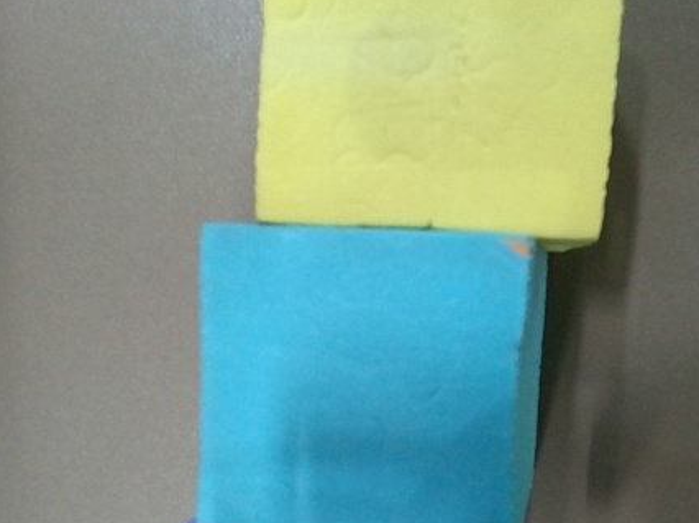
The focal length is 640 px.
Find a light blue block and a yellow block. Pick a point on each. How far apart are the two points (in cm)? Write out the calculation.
Light blue block: pixel (373, 354), depth ≈ 11.1 cm
Yellow block: pixel (438, 69), depth ≈ 11.0 cm
Difference across the image ≈ 5.1 cm
Depth difference = 11.1 - 11.0 = 0.1 cm
Distance = sqrt(difference across the image^2 + depth difference^2) = sqrt(5.1^2 + 0.1^2) = 5.1 cm
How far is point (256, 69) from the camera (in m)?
0.167
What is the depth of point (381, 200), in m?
0.113
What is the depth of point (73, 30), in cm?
16.9
